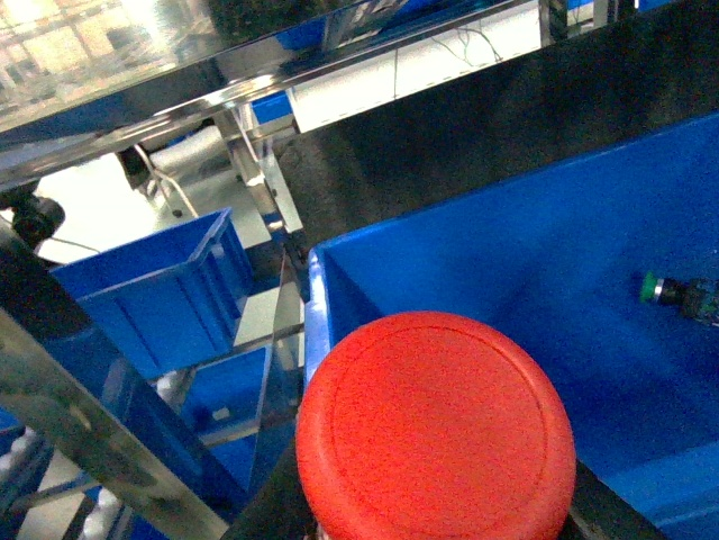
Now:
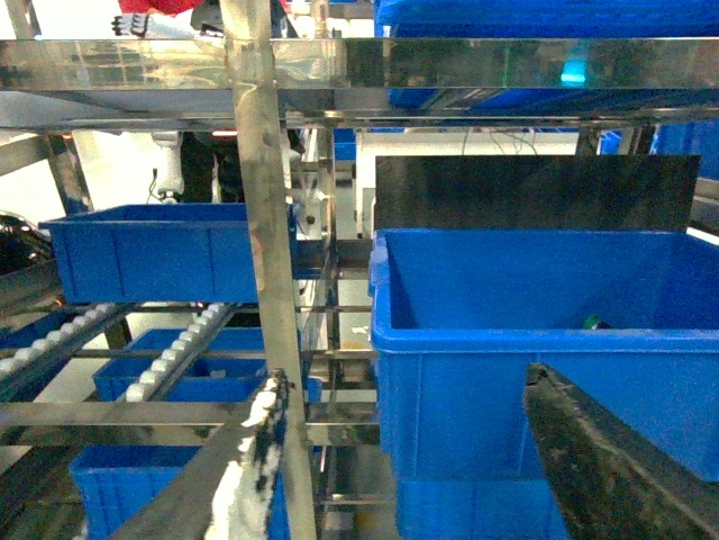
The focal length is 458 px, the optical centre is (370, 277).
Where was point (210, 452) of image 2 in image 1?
on the gripper
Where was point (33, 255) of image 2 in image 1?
out of view
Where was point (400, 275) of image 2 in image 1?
[365, 294]
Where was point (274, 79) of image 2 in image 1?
out of view
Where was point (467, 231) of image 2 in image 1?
[436, 207]
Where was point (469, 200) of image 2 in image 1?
[425, 163]
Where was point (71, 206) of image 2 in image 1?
out of view
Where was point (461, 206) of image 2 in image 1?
[416, 175]
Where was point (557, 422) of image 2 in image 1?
on the gripper
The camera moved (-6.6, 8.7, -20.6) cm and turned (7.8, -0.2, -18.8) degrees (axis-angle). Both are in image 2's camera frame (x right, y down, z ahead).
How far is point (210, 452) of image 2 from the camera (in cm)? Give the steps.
Match in image 1: it moves with the camera, so can't triangulate
Depth: about 7.3 cm
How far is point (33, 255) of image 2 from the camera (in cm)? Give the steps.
Match in image 1: out of view, so can't triangulate
Depth: about 117.8 cm
